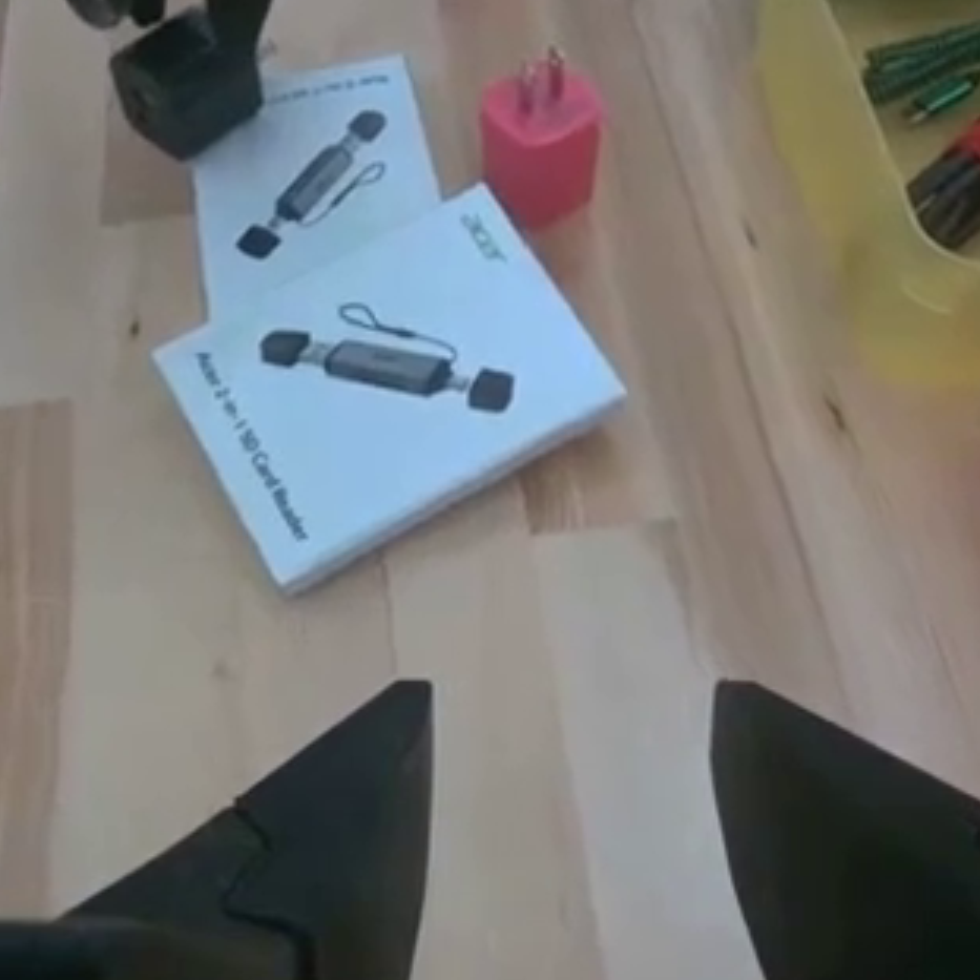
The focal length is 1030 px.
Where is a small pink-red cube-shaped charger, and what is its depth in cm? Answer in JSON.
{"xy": [543, 143], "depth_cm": 32.9}
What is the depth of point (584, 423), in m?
0.303
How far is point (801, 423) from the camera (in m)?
0.323
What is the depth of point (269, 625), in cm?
29.8
